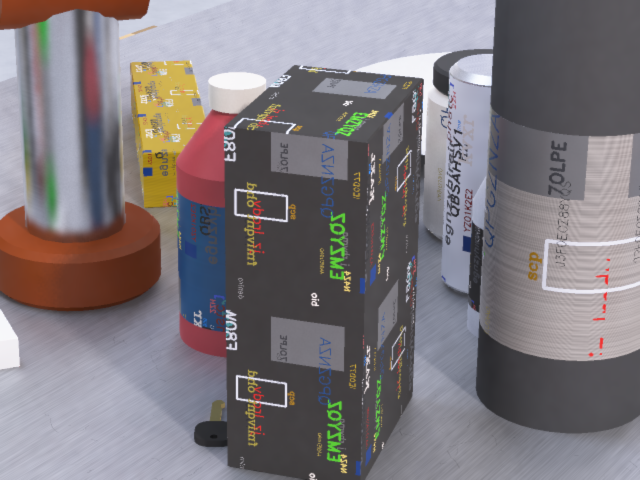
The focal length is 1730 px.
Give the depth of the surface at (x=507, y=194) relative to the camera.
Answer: Approximately 82.8 centimeters
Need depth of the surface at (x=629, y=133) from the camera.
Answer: Approximately 79.9 centimeters
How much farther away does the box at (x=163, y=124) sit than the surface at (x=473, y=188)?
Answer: Approximately 19.2 centimeters
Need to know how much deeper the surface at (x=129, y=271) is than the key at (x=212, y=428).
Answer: Approximately 13.4 centimeters
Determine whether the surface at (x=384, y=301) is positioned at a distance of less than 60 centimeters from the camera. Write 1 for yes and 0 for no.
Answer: 0
